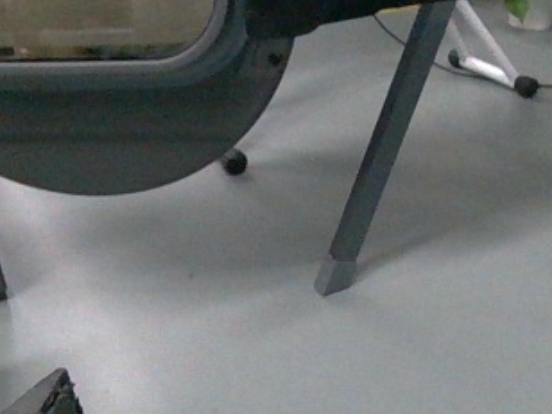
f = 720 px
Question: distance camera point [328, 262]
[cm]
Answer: Roughly 104.3cm from the viewpoint.

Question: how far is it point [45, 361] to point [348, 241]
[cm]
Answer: ~44.1cm

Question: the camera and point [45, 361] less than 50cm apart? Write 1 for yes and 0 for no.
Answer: 0

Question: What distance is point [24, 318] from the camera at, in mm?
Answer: Looks like 1002mm.

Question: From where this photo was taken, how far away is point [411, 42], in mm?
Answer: Roughly 906mm.

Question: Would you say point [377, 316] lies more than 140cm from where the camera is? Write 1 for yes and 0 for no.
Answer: 0

